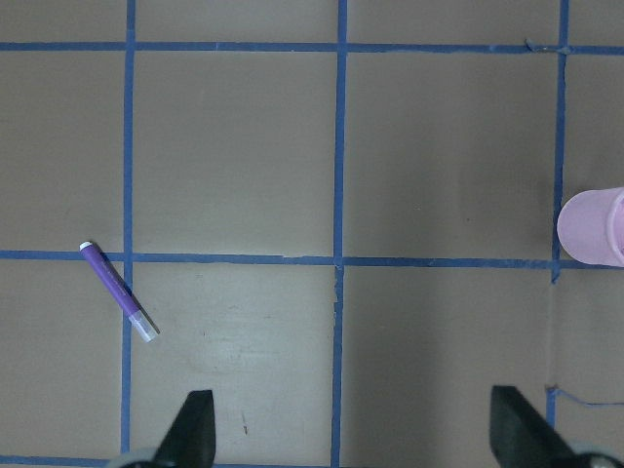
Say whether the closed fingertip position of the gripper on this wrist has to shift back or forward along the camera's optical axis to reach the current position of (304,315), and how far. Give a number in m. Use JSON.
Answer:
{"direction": "forward", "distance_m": 0.355}

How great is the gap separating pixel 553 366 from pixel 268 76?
0.46 metres

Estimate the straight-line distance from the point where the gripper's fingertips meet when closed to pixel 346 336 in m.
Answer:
0.36

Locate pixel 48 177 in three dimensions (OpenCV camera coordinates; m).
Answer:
(-0.308, -0.067, 0.522)

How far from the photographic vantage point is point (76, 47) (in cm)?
51.8

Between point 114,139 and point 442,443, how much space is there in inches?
20.05

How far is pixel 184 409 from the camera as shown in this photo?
0.429ft

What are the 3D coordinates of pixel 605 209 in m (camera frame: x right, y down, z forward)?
(0.267, -0.024, 0.414)

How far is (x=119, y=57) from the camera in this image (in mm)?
516

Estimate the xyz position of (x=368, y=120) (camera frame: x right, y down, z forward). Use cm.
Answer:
(6.0, -13.0, 51.0)

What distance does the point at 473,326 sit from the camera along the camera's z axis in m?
0.51

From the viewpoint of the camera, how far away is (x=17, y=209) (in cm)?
52.3

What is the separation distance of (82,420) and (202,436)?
0.49 metres

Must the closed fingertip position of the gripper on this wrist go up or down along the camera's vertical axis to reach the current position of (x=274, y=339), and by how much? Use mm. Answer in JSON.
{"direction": "down", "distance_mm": 62}

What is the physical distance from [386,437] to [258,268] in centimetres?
24.1

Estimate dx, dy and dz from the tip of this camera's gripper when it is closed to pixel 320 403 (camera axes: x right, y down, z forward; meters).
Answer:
(-0.006, 0.134, 0.356)

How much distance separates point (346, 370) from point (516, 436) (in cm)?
40.2

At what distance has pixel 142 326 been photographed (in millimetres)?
517

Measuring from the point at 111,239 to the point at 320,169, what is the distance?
253 millimetres

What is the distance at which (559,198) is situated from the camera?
50.5 cm

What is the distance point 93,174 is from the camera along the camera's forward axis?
52.0cm

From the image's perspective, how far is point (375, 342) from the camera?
514 mm
